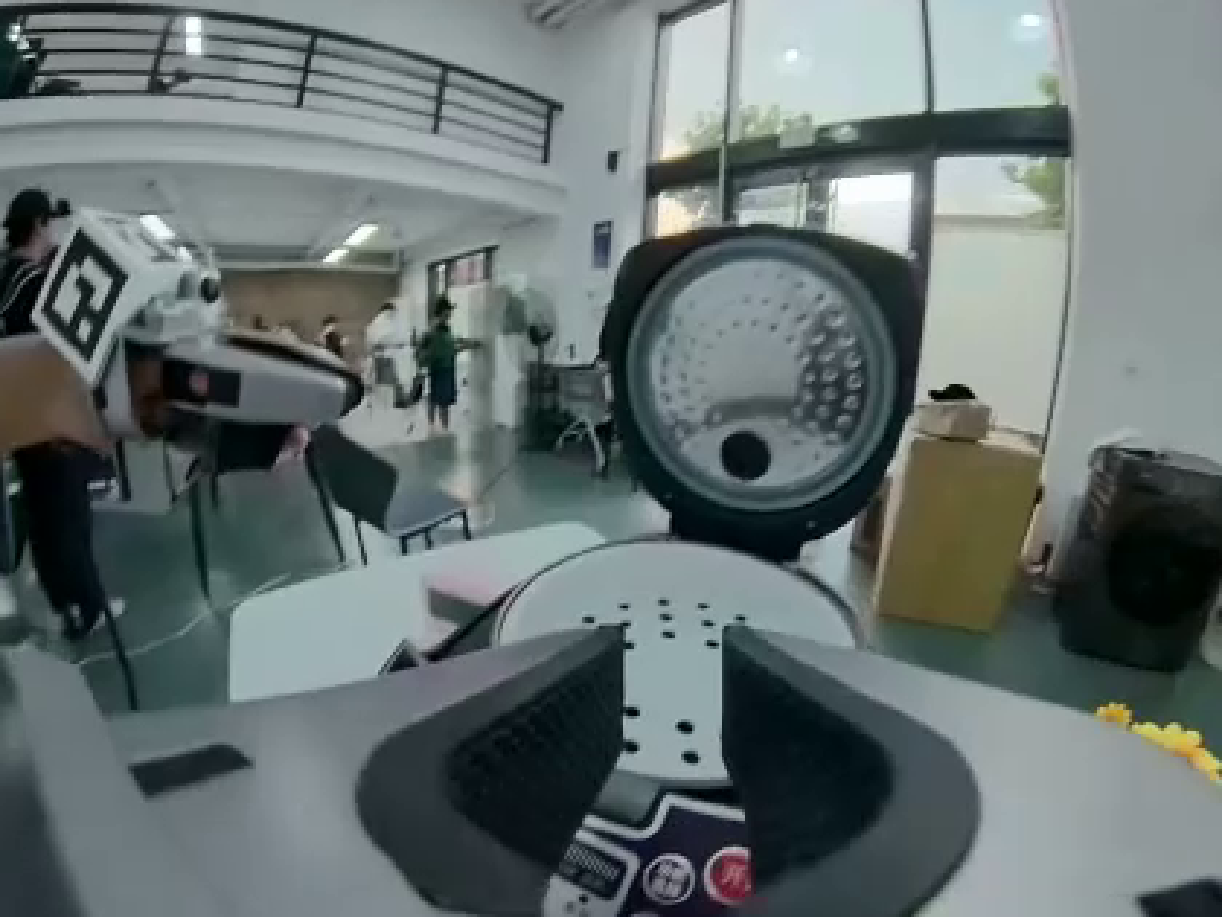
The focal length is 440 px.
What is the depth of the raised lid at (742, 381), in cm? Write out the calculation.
Real size ~ 27.7 cm
Endpoints: (602, 346), (906, 422)
Size in pixels = sqrt((906 - 602)**2 + (422 - 346)**2) = 313 px
Depth = focal length * real size / size in pixels = 440 * 27.7 / 313 = 38.9 cm
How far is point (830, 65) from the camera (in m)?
2.772
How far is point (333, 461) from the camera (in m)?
1.260
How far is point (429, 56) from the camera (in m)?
3.121
